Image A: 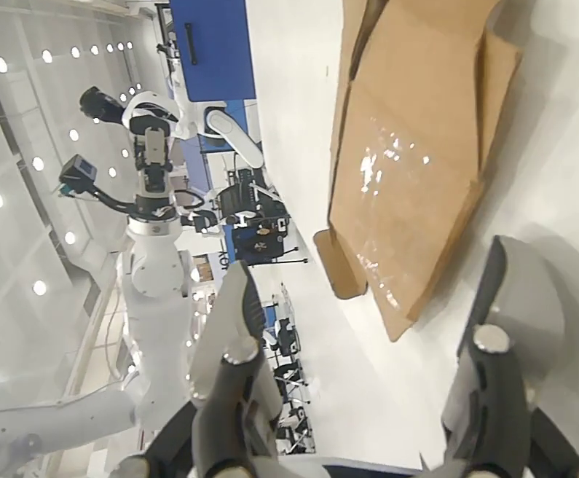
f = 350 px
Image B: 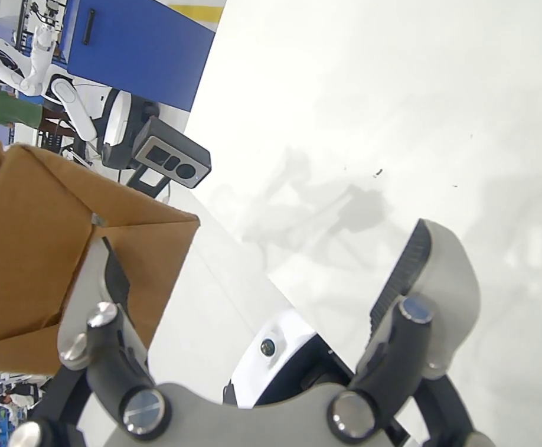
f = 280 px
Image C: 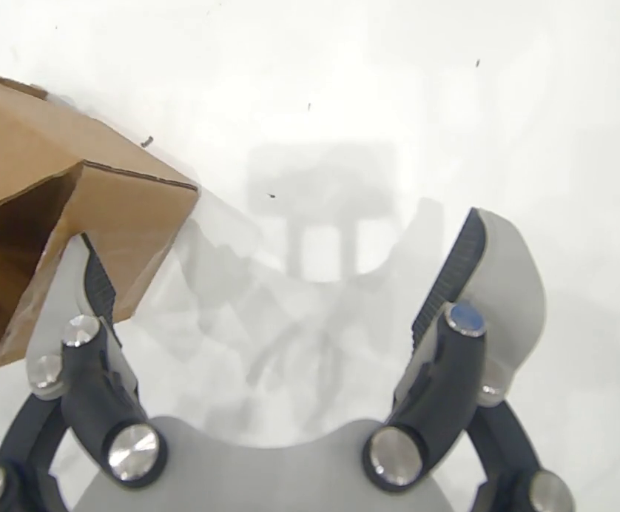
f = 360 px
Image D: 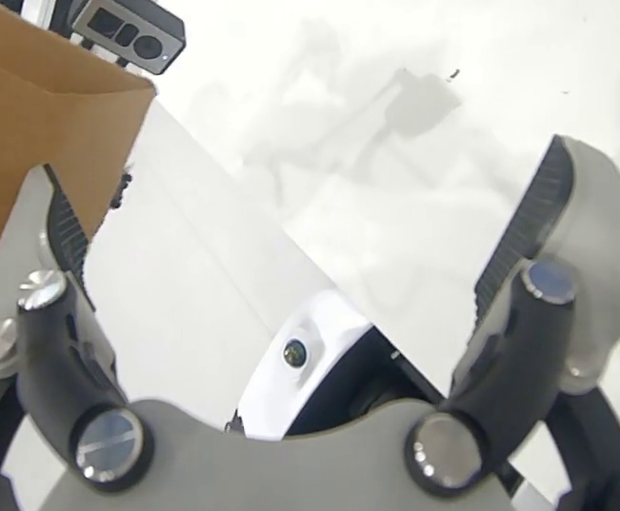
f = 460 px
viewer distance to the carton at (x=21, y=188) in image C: 8.9 centimetres.
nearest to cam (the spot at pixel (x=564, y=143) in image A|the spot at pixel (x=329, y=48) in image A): The spot at pixel (x=564, y=143) in image A.
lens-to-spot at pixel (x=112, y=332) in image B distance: 7.3 centimetres.
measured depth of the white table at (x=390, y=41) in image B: 33.0 centimetres.
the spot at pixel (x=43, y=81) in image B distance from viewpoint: 189.3 centimetres.
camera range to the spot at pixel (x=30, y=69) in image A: 581.9 centimetres.
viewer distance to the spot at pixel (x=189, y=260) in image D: 179.2 centimetres.
